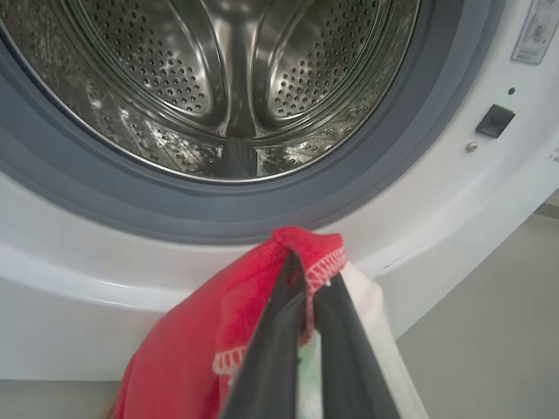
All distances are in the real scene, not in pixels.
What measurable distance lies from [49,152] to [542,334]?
1.047 metres

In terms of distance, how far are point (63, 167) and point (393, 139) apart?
230 millimetres

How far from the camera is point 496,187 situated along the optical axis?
21.2cm

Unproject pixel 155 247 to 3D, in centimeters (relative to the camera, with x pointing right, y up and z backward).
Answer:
(-10.2, -3.1, -24.7)

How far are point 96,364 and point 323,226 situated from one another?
309 mm

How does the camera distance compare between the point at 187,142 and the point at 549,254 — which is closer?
the point at 187,142

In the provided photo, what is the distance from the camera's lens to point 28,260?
236 millimetres

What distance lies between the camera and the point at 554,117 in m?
0.174

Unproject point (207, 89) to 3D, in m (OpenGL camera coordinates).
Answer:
(-0.119, 0.199, -0.478)

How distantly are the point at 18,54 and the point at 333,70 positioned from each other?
0.360 metres

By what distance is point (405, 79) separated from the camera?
7.60 inches

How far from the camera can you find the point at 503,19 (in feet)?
0.474

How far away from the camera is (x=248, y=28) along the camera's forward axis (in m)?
0.418

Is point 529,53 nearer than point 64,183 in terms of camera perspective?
Yes

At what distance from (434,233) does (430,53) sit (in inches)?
5.98

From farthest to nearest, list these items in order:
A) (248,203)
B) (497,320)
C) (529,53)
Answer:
(497,320)
(248,203)
(529,53)

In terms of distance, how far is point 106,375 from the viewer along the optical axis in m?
0.364

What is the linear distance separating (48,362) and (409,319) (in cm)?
42.4

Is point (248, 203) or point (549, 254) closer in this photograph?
point (248, 203)

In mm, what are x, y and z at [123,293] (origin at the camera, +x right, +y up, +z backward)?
(-139, -75, -267)

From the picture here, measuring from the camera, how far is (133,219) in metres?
0.225

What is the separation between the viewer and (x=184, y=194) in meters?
0.263

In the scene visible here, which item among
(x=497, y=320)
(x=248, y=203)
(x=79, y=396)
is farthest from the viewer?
(x=497, y=320)
